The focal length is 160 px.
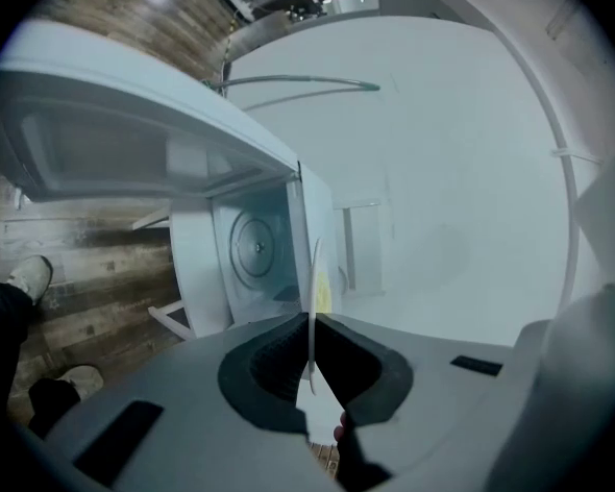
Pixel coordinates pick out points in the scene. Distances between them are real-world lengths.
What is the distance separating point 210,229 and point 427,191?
0.70m

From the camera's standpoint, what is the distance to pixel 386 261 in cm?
54.2

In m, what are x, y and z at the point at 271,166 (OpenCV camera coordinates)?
(-0.051, -0.113, 0.204)

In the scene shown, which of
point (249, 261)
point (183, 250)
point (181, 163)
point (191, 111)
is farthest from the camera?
point (249, 261)

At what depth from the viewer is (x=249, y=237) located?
43.1 cm

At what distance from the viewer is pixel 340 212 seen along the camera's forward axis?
20.99 inches

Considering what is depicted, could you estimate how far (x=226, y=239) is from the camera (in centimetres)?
36.5

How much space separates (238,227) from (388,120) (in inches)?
26.44

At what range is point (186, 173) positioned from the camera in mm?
172

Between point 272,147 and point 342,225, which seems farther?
point 342,225

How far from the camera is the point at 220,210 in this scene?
1.119ft

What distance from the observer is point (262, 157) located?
0.17 m

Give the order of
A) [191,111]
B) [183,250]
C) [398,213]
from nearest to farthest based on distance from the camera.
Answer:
1. [191,111]
2. [183,250]
3. [398,213]

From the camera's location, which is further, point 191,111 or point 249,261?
point 249,261

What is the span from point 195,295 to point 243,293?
0.13 m

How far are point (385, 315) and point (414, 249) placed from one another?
0.921ft

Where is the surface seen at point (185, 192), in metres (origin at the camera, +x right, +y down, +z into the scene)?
(-0.238, -0.101, 0.250)

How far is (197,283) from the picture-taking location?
0.989 ft

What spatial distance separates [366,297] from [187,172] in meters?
0.64

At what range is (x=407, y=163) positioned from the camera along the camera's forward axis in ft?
1.57

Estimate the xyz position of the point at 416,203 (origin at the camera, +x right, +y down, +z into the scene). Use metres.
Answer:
(0.394, -0.149, 0.490)

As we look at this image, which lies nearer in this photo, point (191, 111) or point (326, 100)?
point (191, 111)

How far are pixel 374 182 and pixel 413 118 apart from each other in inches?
13.09
